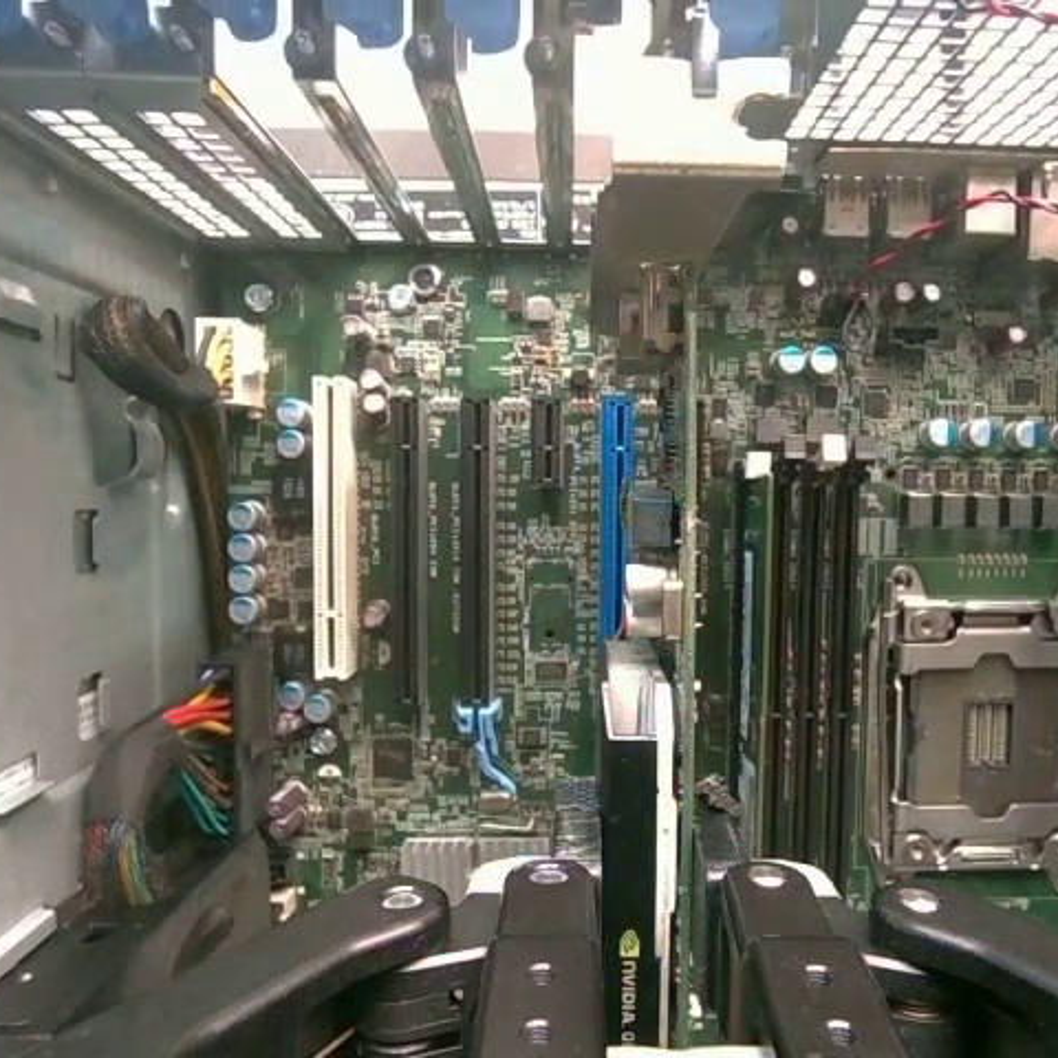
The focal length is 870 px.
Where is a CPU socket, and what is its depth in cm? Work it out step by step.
Pixel: (988, 688)
Endpoints: (985, 868), (989, 599)
Span in pixels = sqrt((989 - 985)^2 + (868 - 599)^2) = 269 px
True span ≈ 8.3 cm
Depth = focal length * true span / span in pixels = 870 * 8.3 / 269 = 26.8 cm
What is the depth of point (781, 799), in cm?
26.2
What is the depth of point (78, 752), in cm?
19.4
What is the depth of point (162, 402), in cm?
19.9
